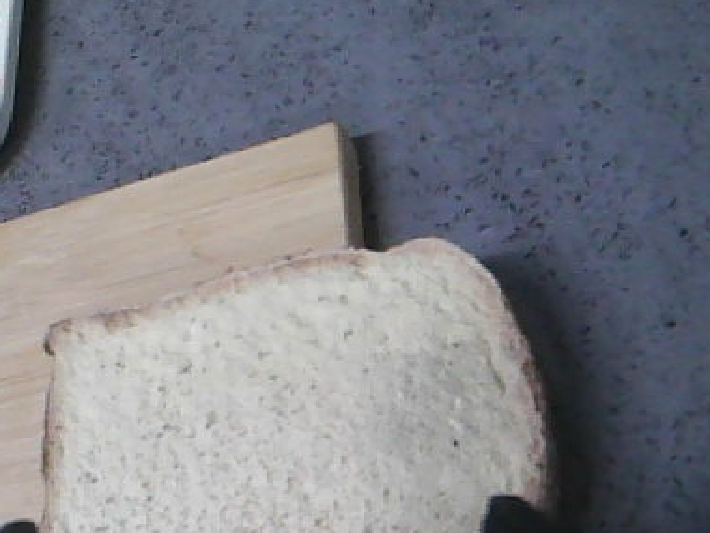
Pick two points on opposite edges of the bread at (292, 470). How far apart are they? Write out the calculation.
Actual size ≈ 13.5 cm
Edges: (47, 506), (545, 434)
Apparent size = √((545 − 47)² + (506 − 434)²) = 503 px
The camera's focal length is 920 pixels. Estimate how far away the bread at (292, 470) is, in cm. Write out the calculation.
Distance = focal length × actual size ÷ apparent size = 920 × 13.5 ÷ 503 = 24.7 cm
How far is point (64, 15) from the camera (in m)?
0.403
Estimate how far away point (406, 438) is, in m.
0.221
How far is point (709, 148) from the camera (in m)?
0.253
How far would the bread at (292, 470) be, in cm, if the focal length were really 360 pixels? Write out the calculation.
Distance = focal length × actual size ÷ apparent size = 360 × 13.5 ÷ 503 = 9.7 cm
